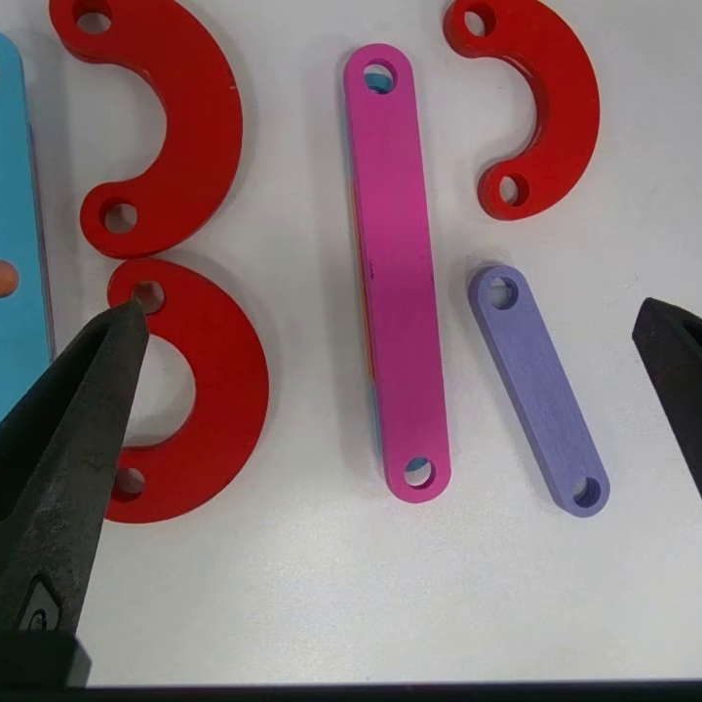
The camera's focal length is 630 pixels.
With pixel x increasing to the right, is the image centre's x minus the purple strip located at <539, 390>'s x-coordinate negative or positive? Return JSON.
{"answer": "negative"}
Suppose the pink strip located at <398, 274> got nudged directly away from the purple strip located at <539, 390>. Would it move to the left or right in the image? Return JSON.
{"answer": "left"}
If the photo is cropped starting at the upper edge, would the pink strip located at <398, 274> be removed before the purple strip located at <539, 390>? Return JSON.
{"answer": "yes"}
